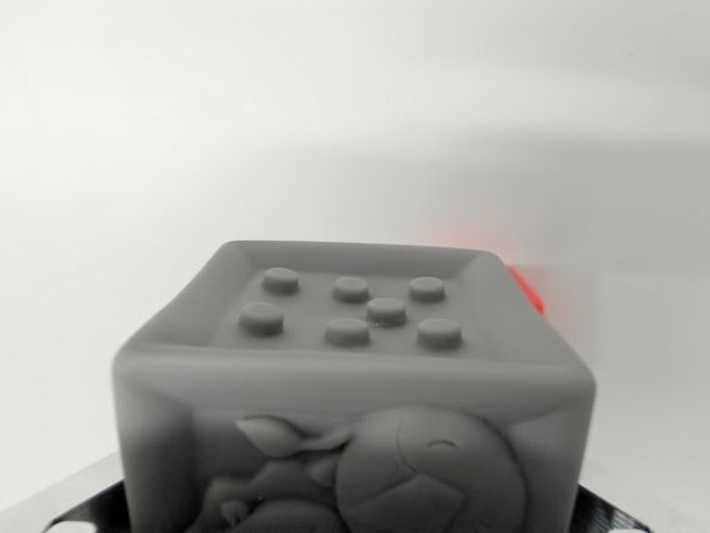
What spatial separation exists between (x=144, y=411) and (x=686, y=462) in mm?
316

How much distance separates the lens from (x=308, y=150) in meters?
0.255

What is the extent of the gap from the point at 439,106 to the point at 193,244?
131mm

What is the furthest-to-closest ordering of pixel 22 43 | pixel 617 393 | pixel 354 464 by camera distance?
1. pixel 617 393
2. pixel 22 43
3. pixel 354 464

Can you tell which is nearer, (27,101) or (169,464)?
(169,464)

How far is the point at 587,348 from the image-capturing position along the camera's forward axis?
281mm

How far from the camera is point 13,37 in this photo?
0.792 feet

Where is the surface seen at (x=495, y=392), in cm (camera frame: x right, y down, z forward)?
(1.6, 1.5, 7.0)

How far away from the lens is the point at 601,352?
0.926 ft

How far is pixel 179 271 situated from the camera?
27.1cm

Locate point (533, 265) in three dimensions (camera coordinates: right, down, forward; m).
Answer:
(0.081, -0.001, 0.270)

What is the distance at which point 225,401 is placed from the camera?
0.068m

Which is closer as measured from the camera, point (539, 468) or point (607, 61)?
point (539, 468)

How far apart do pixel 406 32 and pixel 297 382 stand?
20.8cm

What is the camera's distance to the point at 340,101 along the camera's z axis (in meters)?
0.249

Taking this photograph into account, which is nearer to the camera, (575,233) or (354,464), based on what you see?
(354,464)

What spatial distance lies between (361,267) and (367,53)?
16.8 centimetres

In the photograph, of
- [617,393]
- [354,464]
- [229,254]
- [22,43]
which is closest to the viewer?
[354,464]

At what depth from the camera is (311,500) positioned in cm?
7.4

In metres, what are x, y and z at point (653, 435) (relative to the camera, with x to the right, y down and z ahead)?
(0.152, 0.087, 0.296)

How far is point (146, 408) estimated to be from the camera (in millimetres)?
69

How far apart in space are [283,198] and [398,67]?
0.254 feet

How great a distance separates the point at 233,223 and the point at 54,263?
0.088m
